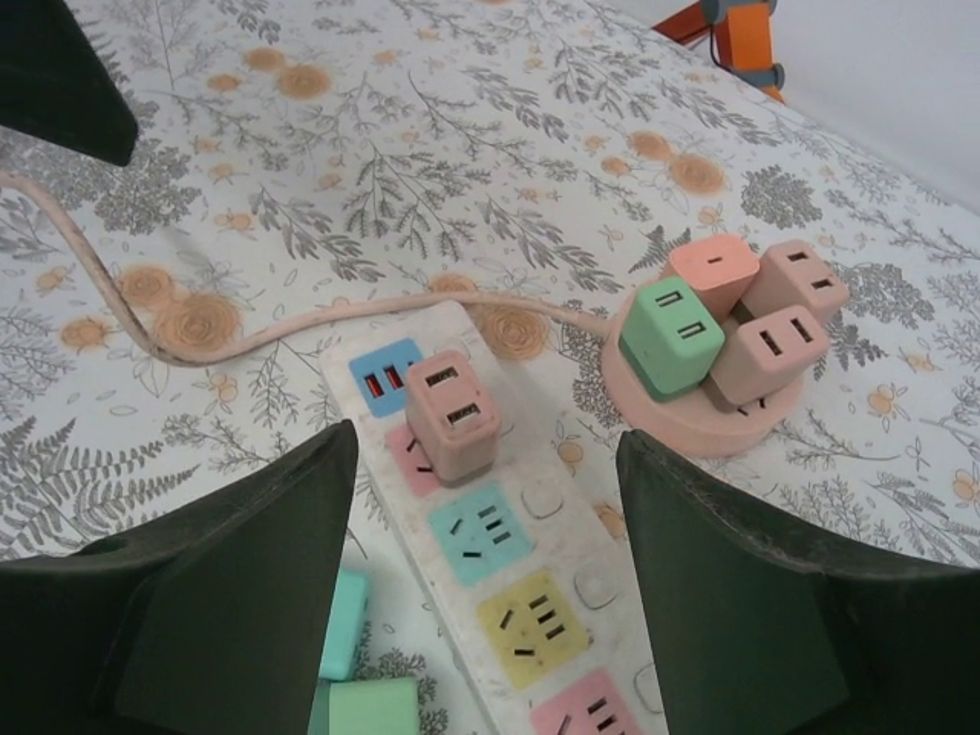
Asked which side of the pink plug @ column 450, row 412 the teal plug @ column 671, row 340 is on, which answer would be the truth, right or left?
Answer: right
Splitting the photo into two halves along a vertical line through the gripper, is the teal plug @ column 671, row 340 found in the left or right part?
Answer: right
